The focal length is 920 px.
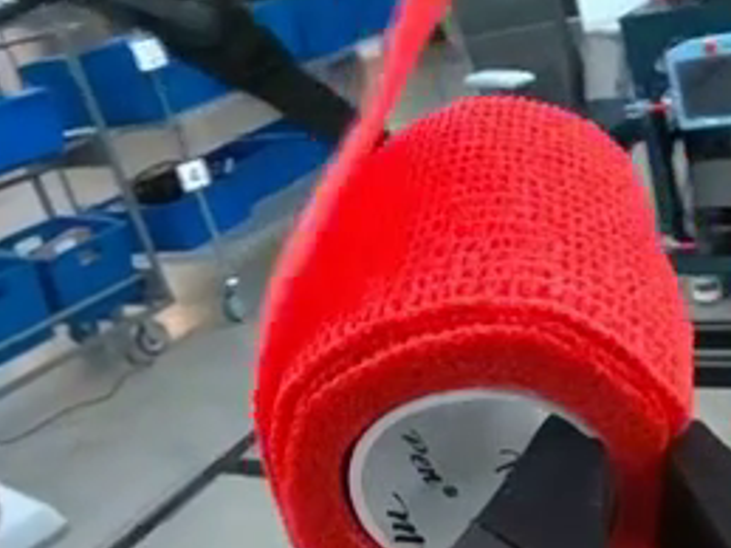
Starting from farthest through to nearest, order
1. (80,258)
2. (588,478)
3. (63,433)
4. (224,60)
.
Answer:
(80,258) → (63,433) → (224,60) → (588,478)

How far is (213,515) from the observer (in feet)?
7.805

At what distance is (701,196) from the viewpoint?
99.98 inches

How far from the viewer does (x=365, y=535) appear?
3.93 inches

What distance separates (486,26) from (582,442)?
9.794ft

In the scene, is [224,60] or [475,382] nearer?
[475,382]

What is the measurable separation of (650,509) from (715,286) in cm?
262.6

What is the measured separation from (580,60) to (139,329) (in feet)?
6.097

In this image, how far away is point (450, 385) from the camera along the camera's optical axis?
0.289 ft

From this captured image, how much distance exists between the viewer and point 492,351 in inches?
3.35

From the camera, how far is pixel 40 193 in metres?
3.841

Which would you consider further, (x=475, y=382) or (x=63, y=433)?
(x=63, y=433)

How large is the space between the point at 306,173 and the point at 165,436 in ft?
5.128

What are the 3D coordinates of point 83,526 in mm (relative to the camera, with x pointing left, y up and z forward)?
(713, -656, 2524)

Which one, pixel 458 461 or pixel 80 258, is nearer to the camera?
pixel 458 461

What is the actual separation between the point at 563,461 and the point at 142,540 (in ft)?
8.011

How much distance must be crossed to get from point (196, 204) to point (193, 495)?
55.34 inches

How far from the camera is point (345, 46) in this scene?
161.42 inches

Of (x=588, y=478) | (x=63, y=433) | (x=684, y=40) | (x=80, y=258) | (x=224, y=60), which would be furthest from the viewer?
(x=80, y=258)

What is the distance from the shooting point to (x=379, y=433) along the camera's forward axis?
0.093m

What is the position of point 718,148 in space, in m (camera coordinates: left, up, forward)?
(-0.985, 0.356, 2.428)

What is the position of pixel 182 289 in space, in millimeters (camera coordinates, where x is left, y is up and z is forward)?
(686, -62, 3731)

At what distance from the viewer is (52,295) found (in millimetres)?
3335
